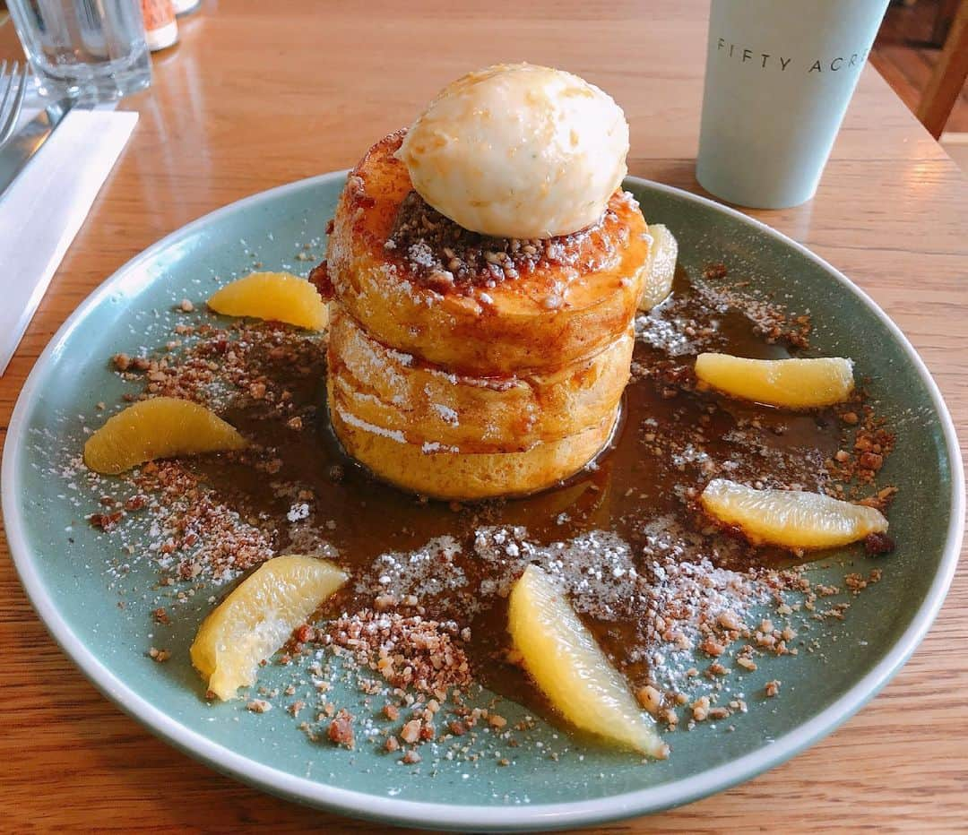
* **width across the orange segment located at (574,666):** 2 centimeters
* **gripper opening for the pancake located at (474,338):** 10 centimeters
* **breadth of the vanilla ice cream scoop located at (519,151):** 6 centimeters
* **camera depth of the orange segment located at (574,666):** 35 centimeters
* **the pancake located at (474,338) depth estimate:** 38 centimeters
